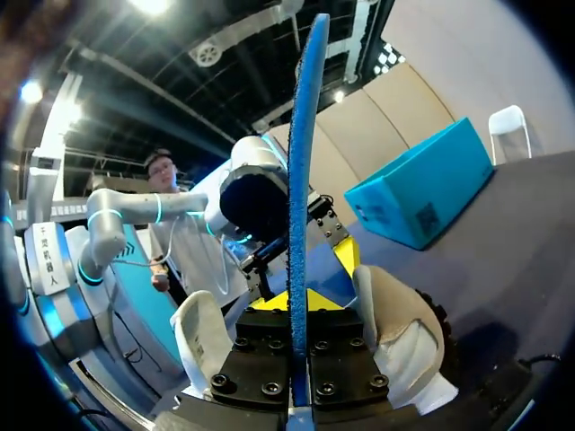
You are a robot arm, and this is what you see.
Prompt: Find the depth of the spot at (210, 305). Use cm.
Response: Approx. 12.6 centimetres.

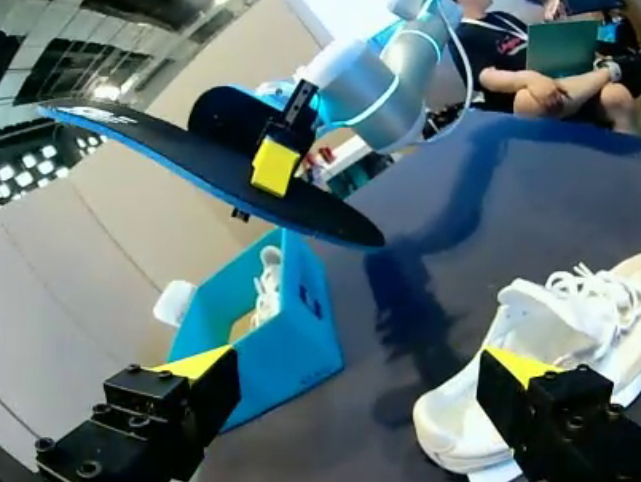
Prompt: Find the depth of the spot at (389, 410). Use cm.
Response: Approx. 37.0 centimetres.

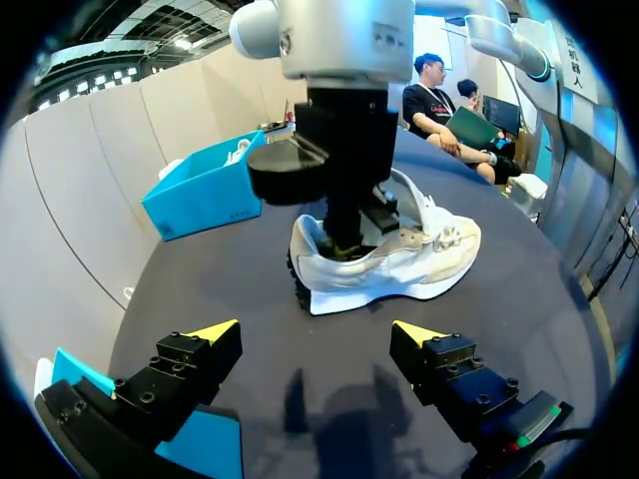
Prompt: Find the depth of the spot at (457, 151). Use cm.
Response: Approx. 85.1 centimetres.

